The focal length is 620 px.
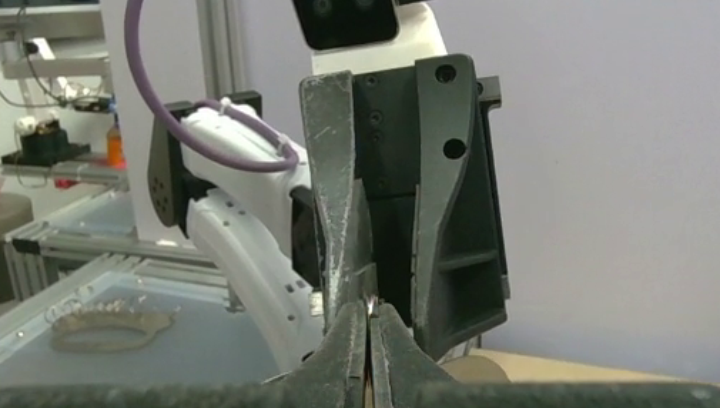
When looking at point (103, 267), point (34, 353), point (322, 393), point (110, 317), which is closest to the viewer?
point (322, 393)

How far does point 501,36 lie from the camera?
630 mm

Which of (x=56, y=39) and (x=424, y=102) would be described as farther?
(x=56, y=39)

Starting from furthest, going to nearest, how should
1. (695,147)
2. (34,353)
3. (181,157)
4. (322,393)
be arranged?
(34,353)
(695,147)
(181,157)
(322,393)

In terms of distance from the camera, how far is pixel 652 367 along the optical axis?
26.49 inches

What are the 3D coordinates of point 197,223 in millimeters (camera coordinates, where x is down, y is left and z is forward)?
(17, 143, 553)

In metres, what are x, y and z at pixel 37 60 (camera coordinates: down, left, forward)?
(-0.261, 0.585, 1.124)

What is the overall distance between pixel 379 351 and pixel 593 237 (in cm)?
61.0

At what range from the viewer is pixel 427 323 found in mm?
175

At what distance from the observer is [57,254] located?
1.173 meters

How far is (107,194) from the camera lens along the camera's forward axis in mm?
1373

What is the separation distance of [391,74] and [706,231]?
20.18 inches

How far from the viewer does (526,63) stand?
0.638 metres

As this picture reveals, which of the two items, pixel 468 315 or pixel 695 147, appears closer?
pixel 468 315

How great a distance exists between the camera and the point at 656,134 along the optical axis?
605mm

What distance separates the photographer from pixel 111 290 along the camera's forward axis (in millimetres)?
883

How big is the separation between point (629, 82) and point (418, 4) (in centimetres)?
41.8

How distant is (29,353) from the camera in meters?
0.747

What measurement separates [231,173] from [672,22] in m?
0.430

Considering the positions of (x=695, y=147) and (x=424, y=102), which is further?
(x=695, y=147)

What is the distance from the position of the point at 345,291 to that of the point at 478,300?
57 millimetres

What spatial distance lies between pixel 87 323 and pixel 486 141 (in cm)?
70.1

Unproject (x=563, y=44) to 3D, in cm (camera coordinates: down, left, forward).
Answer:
(-16.0, -20.6, 61.0)
